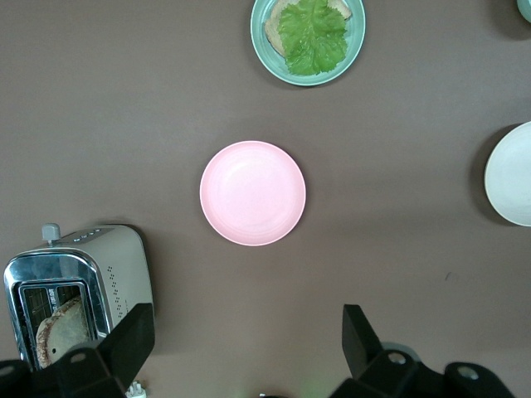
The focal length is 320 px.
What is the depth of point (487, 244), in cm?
63.1
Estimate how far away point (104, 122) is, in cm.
61.2
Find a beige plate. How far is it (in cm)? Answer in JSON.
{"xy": [513, 174], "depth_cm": 59.0}
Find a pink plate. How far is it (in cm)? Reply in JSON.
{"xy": [252, 192], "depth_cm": 62.3}
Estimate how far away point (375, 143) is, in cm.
60.5
